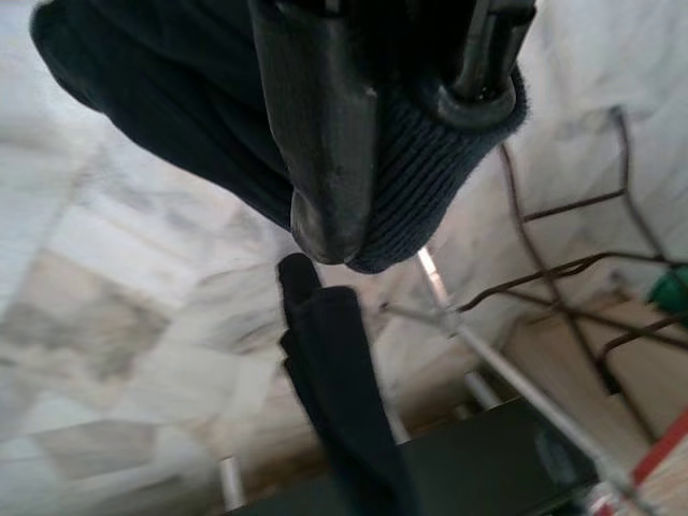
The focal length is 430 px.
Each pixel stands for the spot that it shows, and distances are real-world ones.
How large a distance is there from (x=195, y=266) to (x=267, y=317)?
0.820 ft

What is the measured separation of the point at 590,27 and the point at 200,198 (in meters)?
0.954

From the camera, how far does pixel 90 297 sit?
0.889 metres

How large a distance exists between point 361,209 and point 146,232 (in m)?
0.878

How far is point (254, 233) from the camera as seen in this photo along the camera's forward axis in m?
0.945

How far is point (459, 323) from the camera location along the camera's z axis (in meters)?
0.906

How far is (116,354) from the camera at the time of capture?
991 millimetres

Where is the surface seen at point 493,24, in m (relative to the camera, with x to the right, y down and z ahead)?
(0.025, -0.040, 0.070)

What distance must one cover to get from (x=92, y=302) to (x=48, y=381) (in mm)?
239

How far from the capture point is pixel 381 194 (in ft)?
0.228

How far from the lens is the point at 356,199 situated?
6.9cm

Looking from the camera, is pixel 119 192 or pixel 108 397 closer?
pixel 119 192

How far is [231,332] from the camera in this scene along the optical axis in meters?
1.090

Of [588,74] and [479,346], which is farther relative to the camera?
[588,74]

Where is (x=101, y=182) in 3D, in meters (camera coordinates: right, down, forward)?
(-0.434, -0.152, 0.769)

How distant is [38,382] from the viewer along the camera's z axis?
95.6 centimetres

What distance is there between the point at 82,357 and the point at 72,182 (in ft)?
1.394

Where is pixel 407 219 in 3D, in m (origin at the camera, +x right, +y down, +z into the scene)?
(0.011, -0.008, 0.072)

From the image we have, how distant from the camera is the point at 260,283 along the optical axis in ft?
3.391

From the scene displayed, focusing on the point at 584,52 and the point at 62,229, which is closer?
the point at 62,229

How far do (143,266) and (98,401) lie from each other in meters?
0.413
